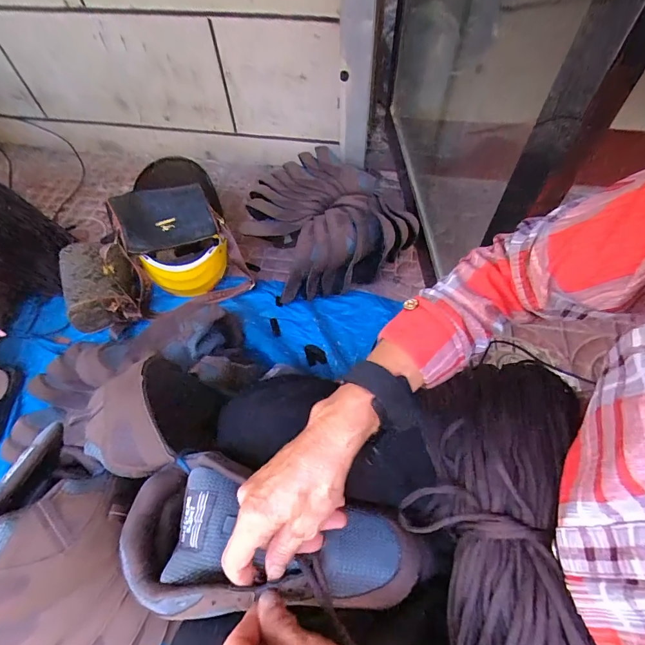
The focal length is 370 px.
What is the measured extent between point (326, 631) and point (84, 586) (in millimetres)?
200

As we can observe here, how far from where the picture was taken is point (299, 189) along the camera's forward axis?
97.8cm

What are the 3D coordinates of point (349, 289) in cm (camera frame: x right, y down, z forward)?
(7.3, -8.8, 97.4)

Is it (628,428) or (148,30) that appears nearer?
(628,428)

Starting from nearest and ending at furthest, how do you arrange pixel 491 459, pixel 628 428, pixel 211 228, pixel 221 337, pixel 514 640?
1. pixel 628 428
2. pixel 514 640
3. pixel 491 459
4. pixel 221 337
5. pixel 211 228

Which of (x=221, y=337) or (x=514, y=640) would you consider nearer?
(x=514, y=640)

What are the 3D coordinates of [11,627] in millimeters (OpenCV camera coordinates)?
(-236, 232, 281)

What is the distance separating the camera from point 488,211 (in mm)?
1068

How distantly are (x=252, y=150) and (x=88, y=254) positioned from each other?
60.3cm

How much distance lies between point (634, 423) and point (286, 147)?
1.196 metres

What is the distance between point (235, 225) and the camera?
4.124 feet

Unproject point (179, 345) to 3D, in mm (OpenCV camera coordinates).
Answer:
(-288, 46, 744)

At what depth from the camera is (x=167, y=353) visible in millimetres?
735

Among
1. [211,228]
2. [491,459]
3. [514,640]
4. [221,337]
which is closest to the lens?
[514,640]

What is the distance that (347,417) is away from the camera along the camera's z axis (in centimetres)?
26.5

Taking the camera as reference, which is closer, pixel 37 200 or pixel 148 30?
pixel 148 30

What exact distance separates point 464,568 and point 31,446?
38.9 cm

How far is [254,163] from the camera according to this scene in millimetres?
1256

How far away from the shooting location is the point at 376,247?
0.892 metres

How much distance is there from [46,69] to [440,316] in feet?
4.667

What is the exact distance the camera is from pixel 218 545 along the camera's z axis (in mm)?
280

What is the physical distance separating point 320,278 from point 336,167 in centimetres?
33.8

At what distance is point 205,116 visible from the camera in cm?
113.9
